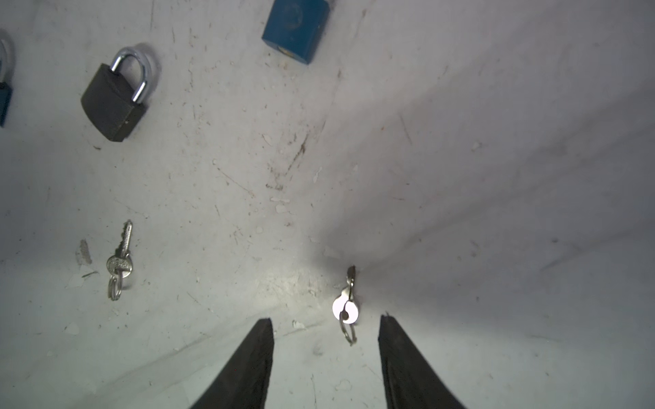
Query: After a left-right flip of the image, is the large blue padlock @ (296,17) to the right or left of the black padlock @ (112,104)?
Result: left
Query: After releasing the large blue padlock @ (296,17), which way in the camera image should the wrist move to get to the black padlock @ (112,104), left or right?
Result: left
